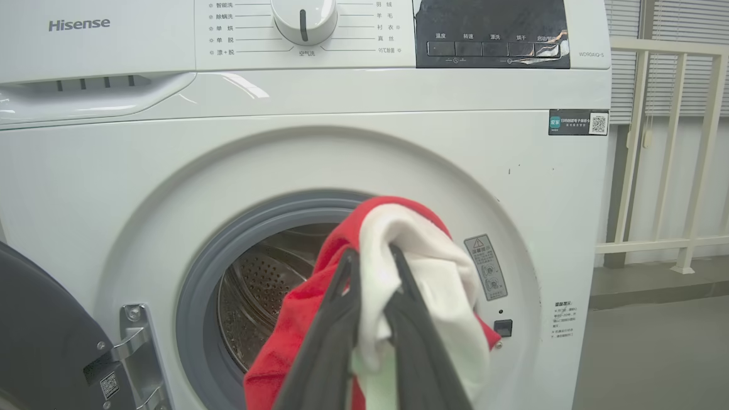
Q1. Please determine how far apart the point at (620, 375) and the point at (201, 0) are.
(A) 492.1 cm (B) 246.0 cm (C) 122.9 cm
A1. C

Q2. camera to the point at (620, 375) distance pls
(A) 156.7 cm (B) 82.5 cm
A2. B

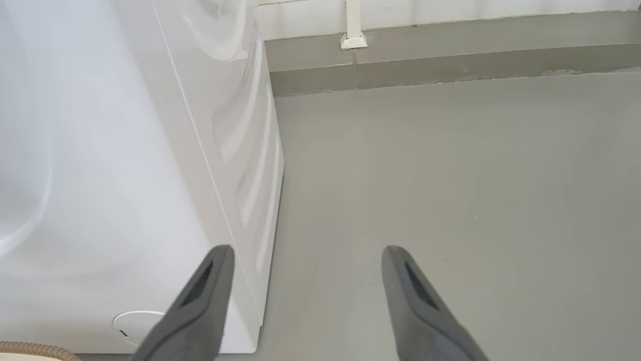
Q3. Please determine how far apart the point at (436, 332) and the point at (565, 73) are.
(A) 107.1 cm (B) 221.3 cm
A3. A

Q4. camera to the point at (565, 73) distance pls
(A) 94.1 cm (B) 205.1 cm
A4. A

